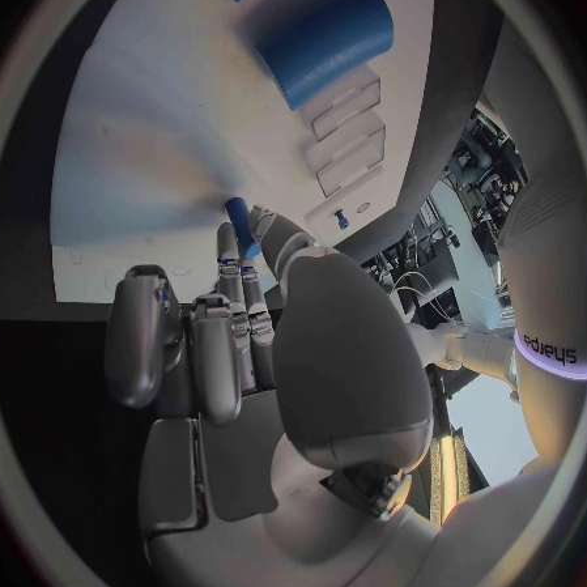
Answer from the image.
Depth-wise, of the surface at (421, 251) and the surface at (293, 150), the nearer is the surface at (293, 150).
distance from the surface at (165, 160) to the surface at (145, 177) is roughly sixteen millimetres
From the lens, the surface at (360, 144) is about one hundred fifteen millimetres away.
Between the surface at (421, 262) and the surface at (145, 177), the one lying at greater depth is the surface at (421, 262).
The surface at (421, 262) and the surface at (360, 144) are one thousand five hundred eighty-eight millimetres apart.
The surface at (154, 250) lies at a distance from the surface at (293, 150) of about one hundred forty-four millimetres.
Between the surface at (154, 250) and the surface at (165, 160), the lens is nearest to the surface at (165, 160).
